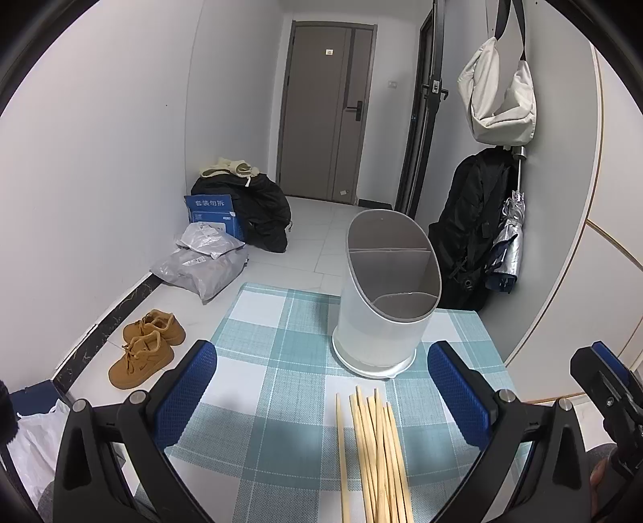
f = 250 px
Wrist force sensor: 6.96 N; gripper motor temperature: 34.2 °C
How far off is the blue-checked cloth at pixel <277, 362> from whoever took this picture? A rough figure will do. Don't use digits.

Twenty-nine centimetres

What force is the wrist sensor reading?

6.96 N

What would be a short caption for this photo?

Table in a hallway entrance

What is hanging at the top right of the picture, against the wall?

It is a white bag with a dark strap.

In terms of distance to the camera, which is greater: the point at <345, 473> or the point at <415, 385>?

The point at <415, 385>

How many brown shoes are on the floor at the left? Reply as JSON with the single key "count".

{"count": 2}

